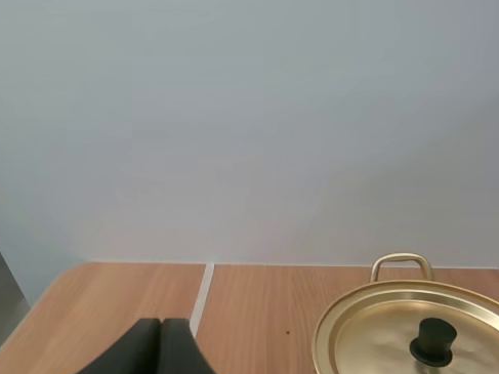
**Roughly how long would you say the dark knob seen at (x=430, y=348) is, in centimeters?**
3.3 cm.

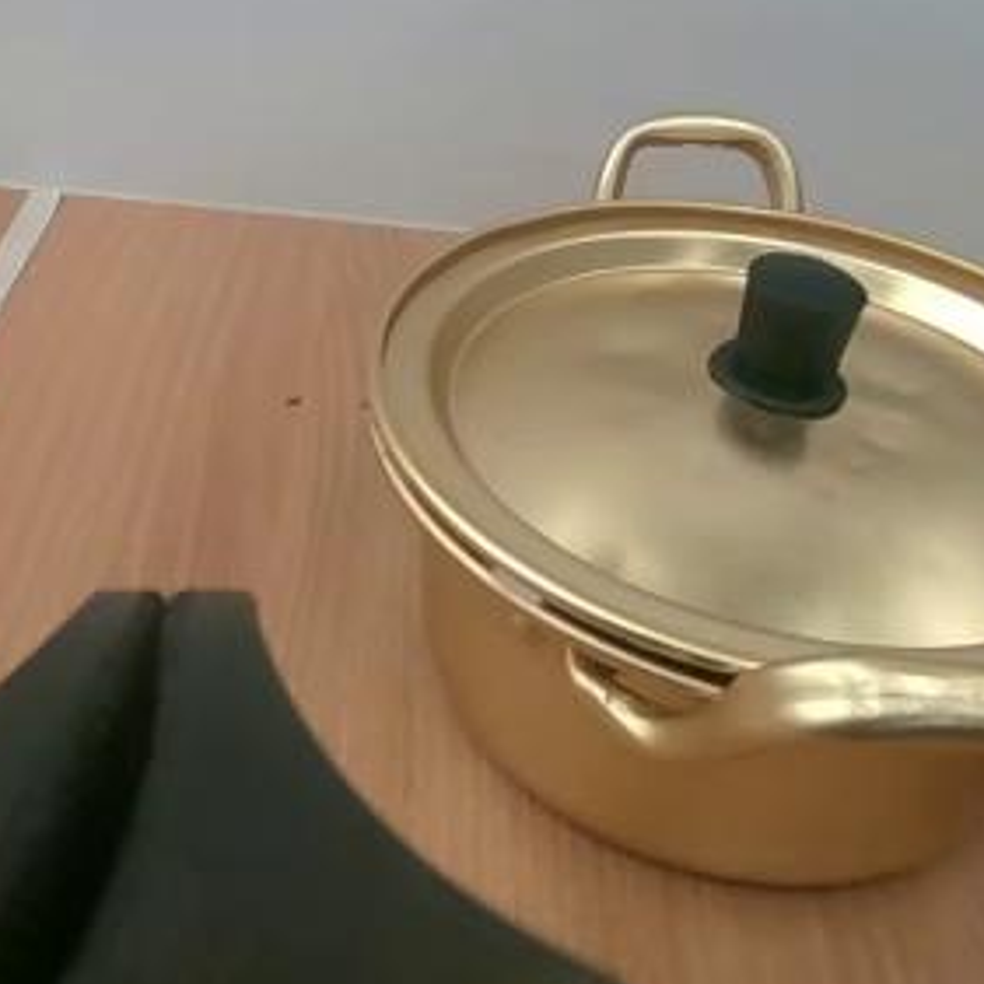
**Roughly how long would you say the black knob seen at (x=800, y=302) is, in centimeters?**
3.1 cm.

